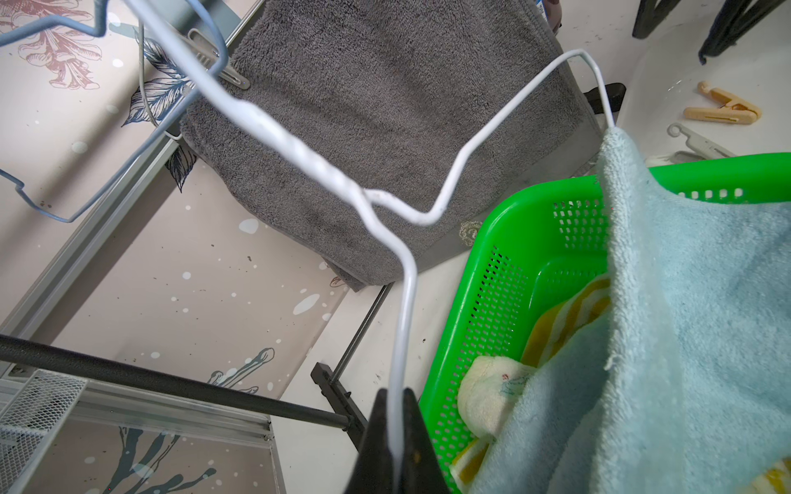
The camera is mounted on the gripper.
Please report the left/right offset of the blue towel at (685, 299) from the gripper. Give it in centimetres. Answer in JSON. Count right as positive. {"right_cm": 20.2}
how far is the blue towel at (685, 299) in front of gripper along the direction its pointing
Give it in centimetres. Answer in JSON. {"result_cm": 9.2}
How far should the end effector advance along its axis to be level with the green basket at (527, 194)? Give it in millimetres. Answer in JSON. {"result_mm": 237}
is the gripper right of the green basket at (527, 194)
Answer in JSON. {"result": false}
